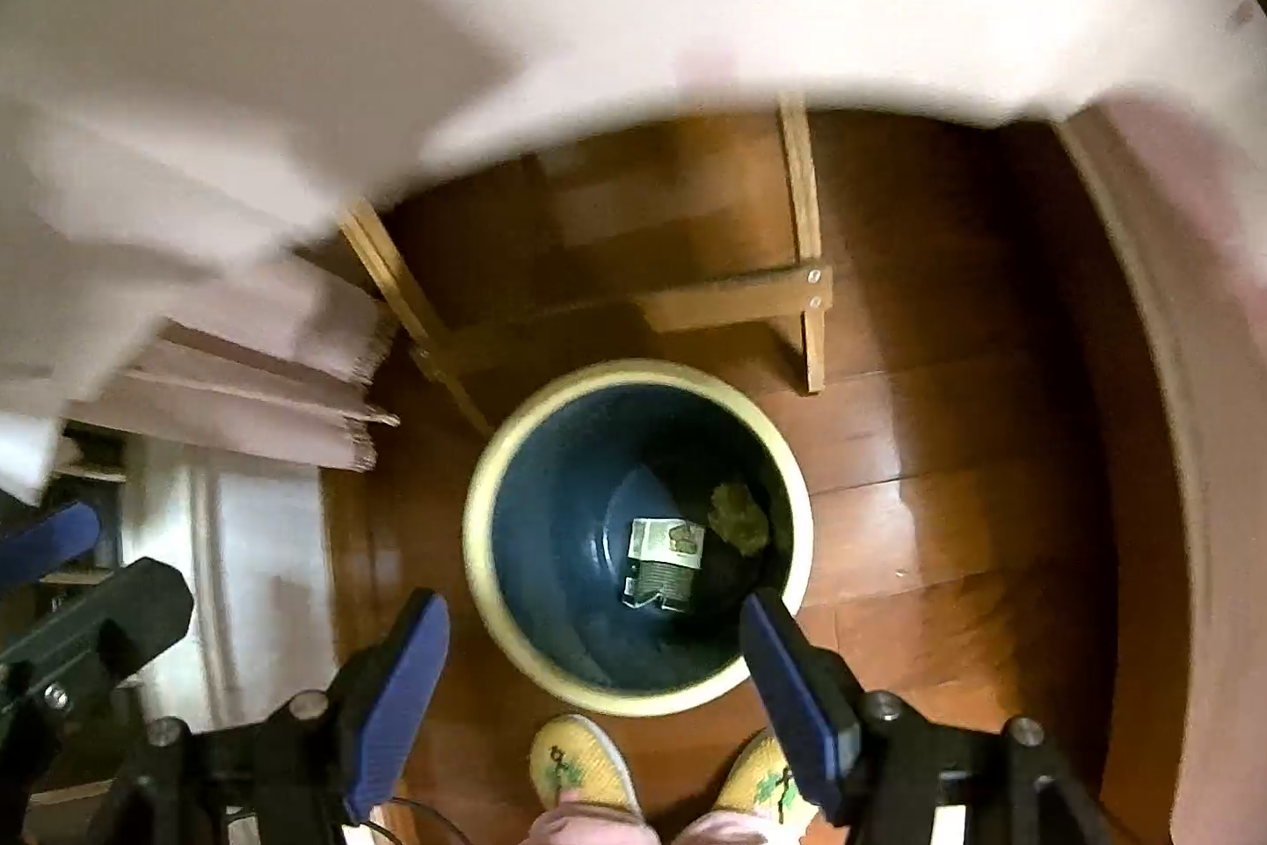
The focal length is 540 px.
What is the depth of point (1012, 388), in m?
0.48
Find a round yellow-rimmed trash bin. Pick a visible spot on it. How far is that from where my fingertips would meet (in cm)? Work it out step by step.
Where the fingertips would meet: pixel (599, 603), depth ≈ 12.9 cm
Round yellow-rimmed trash bin: pixel (637, 495), depth ≈ 57.7 cm
Ahead = object depth - fingertip depth = 57.7 - 12.9 = 44.8 cm
Right of the fingertips ≈ 4.5 cm
Down from the fingertips ≈ 0.7 cm
Distance = √(ahead² + right² + down²) = √(44.8² + 4.5² + 0.7²) = 45.0 cm
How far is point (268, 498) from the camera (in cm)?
55.8
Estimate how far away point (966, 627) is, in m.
0.47
